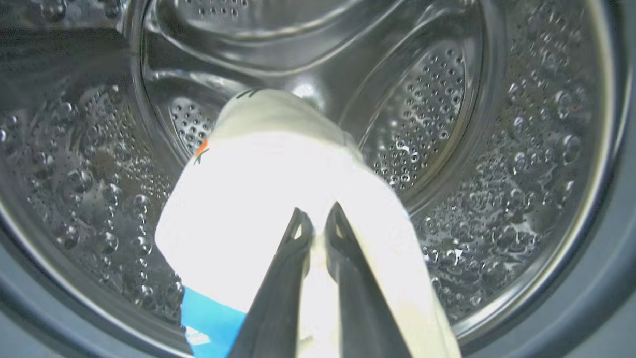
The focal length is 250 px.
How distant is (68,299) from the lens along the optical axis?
18.5cm

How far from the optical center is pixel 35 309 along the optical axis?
0.163 m

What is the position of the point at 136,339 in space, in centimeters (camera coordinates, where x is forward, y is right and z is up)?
(20.6, -15.1, -13.3)

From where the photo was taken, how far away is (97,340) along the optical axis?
0.611ft

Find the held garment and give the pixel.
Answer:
(267, 187)

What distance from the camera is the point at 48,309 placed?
171mm

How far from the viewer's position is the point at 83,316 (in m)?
0.188

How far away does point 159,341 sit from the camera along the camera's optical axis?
0.212m

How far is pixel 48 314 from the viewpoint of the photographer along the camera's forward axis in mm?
169

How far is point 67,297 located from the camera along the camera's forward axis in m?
0.185
